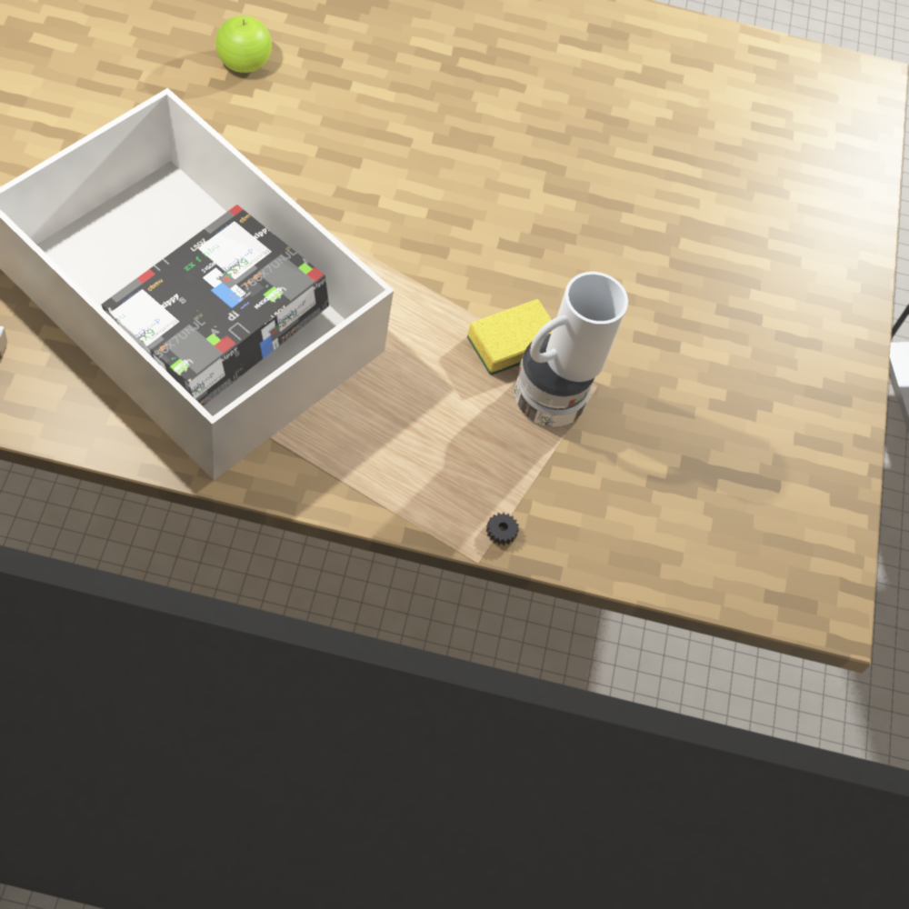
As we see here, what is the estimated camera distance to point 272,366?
165.9 centimetres

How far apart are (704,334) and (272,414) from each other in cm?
54.7

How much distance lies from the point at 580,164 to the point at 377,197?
0.899ft

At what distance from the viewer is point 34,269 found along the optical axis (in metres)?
1.595

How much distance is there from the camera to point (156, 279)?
1607 millimetres

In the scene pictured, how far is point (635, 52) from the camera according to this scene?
1994mm

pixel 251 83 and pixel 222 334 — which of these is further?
pixel 251 83

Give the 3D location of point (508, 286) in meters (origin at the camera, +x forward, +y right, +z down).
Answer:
(1.765, 0.066, -0.204)

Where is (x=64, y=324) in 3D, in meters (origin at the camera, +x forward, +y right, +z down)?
(1.633, -0.440, -0.147)

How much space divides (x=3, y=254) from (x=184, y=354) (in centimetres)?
26.7

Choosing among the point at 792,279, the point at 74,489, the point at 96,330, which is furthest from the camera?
the point at 74,489

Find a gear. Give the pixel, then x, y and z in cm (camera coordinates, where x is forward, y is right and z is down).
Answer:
[502,523], at (158.9, 5.2, 7.5)

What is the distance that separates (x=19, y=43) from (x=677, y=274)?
892 millimetres

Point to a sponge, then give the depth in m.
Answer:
(506, 335), 1.692 m

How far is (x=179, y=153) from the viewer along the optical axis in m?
1.759

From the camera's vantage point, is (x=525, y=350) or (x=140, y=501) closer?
(x=525, y=350)

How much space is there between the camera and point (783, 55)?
202.8 centimetres

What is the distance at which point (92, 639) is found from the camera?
1.117 meters

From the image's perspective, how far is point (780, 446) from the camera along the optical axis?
1.699 m
